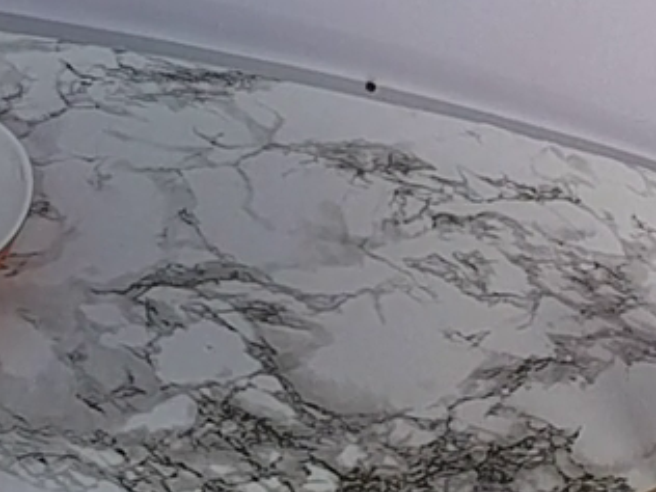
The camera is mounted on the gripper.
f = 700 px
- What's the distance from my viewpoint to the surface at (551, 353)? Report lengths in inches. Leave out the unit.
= 18.3
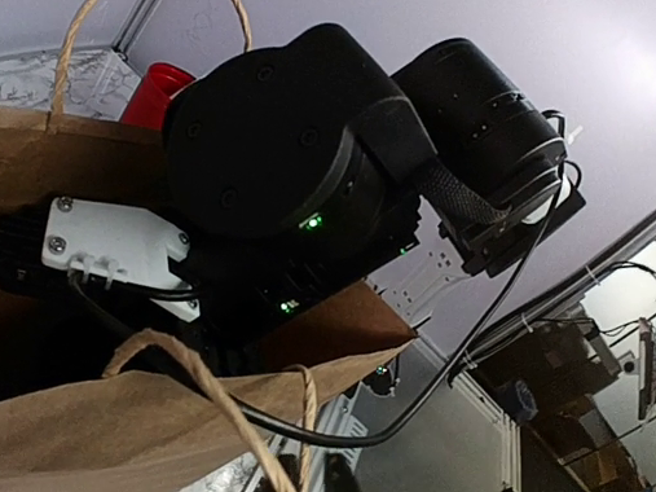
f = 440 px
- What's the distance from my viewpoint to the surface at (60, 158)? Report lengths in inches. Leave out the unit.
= 6.4
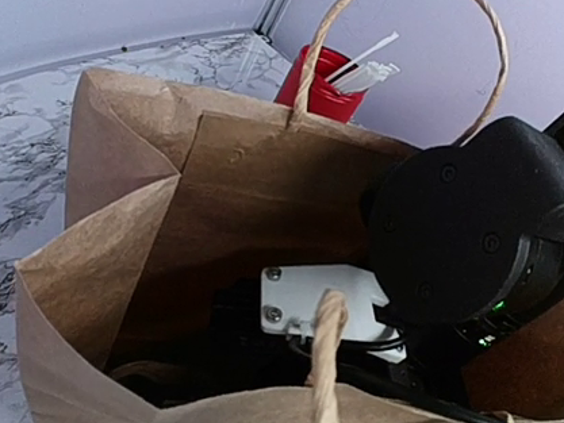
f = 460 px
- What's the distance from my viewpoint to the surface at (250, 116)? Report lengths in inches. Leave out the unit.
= 7.3
